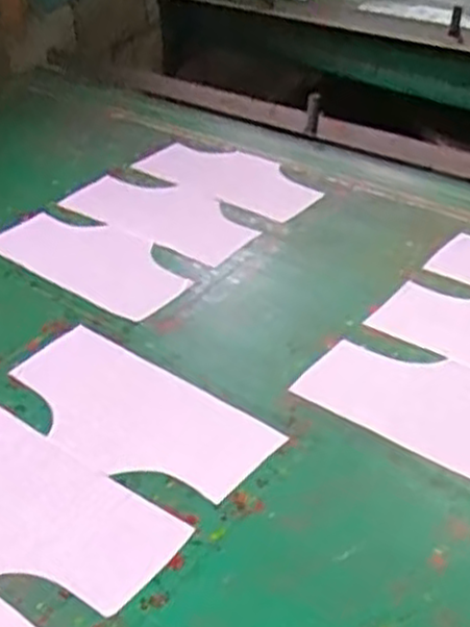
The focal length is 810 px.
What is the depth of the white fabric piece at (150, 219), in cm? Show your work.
Edges: (58, 204), (259, 233)
Real size ≈ 29.3 cm
Apparent size = sqrt((259 - 58)^2 + (233 - 204)^2) = 203 px
Distance from the camera = focal length * real size / apparent size = 810 * 29.3 / 203 = 116.9 cm
